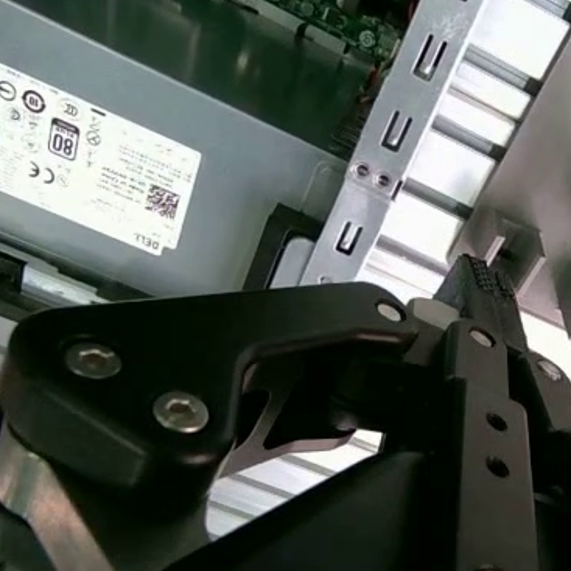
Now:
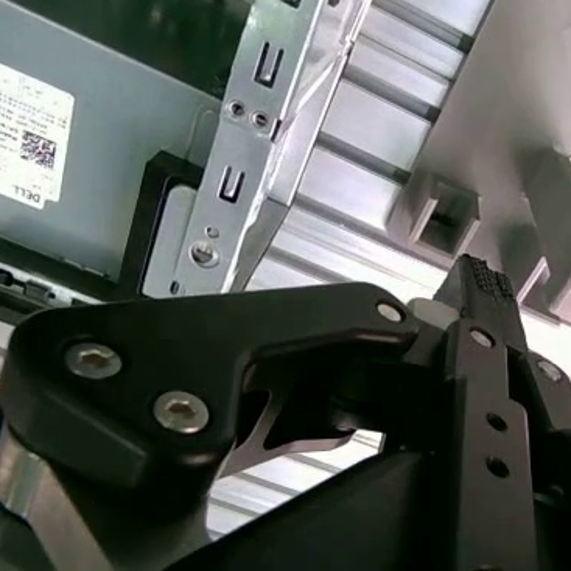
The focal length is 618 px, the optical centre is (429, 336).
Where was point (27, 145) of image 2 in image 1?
[152, 197]
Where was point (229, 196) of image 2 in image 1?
[345, 249]
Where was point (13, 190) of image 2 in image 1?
[134, 238]
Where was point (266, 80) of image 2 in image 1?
[393, 144]
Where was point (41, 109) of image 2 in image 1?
[169, 165]
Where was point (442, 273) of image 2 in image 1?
hidden
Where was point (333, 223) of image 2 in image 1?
[395, 255]
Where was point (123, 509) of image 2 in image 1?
on the gripper
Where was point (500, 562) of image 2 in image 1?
on the gripper
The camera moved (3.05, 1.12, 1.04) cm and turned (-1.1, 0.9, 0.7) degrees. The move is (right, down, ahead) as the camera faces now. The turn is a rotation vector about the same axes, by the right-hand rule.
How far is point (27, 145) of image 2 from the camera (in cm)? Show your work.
Match in image 1: (152, 197)
Lens distortion: too large to triangulate
Depth ≈ 19.3 cm
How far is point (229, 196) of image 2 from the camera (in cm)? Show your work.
Match in image 1: (345, 249)
Lens distortion: small
Without the rotation = (345, 249) rotated by (1.1, -0.9, -0.7) degrees = (334, 238)
Disparity in x = 334 - 229 = 105 px
Pixels from centre = 334 - 429 = -95 px
Depth = (focal length * move right - pixels from centre * move ahead) / disparity = (618 * 3.05 - (-95) * 1.04) / 105 = (1884.9 - (-98.8)) / 105 = 1983.7 / 105 = 18.9 cm
